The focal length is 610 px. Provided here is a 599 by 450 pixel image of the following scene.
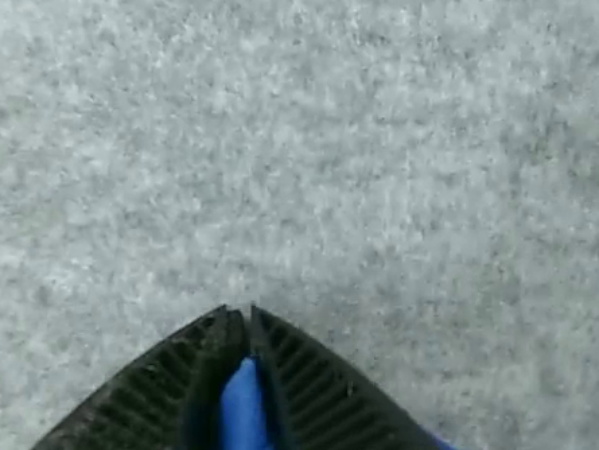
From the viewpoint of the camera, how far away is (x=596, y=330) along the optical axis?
119 mm

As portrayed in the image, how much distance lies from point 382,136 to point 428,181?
0.012m

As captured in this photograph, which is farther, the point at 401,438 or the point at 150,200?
the point at 150,200

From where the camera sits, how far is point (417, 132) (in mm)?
121

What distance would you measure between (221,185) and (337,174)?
2.3 centimetres

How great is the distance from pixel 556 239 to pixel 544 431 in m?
0.037

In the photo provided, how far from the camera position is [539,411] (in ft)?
0.386

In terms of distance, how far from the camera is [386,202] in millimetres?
120

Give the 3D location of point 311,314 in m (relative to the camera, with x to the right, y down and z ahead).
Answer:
(0.002, 0.017, 0.119)

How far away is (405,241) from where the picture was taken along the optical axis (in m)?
0.119

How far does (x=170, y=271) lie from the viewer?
0.119 meters

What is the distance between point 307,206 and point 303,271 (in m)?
0.013

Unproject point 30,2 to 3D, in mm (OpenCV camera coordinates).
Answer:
(-54, -44, 122)

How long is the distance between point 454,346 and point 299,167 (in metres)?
0.046

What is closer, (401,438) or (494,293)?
(401,438)

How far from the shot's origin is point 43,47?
0.399 ft

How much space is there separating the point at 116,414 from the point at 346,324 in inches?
1.80

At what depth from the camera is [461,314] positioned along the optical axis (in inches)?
4.67

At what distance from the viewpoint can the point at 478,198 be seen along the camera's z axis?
4.73 inches

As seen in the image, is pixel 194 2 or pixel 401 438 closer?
pixel 401 438

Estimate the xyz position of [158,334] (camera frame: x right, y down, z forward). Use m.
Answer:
(-0.028, 0.021, 0.118)
